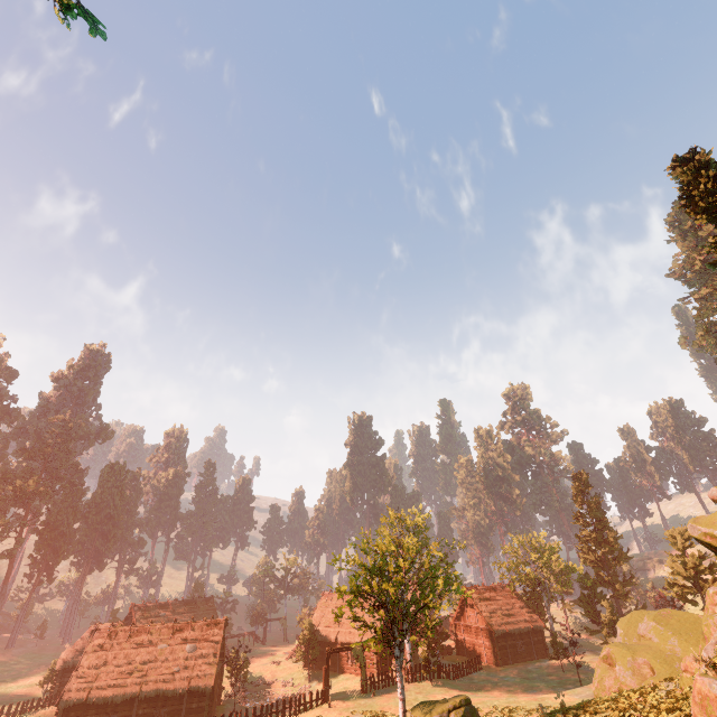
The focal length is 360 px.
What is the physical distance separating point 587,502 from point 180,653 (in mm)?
59073

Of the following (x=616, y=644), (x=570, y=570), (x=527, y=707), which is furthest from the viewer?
(x=570, y=570)

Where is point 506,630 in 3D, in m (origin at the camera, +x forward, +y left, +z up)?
(44.53, -18.44, -33.75)

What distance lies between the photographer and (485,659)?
44469 millimetres

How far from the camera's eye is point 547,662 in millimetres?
43281

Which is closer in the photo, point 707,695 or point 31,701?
point 707,695

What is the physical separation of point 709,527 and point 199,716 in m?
41.4

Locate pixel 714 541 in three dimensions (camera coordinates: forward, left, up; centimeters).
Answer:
(1528, -1516, -781)

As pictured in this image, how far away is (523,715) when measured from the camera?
25.1 meters

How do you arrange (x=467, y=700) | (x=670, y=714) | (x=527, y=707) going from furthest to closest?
(x=527, y=707) > (x=467, y=700) > (x=670, y=714)

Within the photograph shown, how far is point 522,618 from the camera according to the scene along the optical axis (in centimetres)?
4666

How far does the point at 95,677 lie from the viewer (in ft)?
105

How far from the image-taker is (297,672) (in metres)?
45.9

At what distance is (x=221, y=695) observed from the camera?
3831 cm

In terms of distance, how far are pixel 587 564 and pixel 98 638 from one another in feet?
208

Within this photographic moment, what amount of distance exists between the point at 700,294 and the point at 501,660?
2462 inches

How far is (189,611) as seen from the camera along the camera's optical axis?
54562mm

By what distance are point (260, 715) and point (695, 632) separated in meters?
30.8

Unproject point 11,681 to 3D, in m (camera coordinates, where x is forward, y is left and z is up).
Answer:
(43.75, 42.31, -39.44)

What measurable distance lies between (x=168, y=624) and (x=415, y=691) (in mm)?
25359

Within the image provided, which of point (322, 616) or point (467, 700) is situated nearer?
point (467, 700)

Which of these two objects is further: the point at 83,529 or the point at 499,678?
the point at 83,529

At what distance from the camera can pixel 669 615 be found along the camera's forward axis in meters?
23.2
